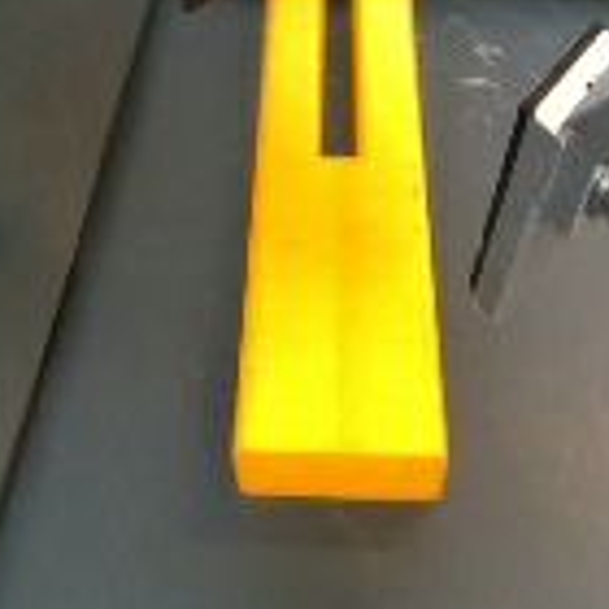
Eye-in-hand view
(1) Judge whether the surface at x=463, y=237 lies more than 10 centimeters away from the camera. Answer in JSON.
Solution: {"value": true}
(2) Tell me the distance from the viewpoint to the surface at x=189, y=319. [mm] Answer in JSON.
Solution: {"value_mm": 210}
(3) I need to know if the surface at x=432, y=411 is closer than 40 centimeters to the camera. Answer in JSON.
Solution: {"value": true}
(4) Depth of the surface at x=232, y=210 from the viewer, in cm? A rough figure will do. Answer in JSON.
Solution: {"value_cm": 23}
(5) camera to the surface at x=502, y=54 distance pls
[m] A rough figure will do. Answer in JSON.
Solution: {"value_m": 0.26}
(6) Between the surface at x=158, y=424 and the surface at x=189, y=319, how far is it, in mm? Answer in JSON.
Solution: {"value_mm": 28}
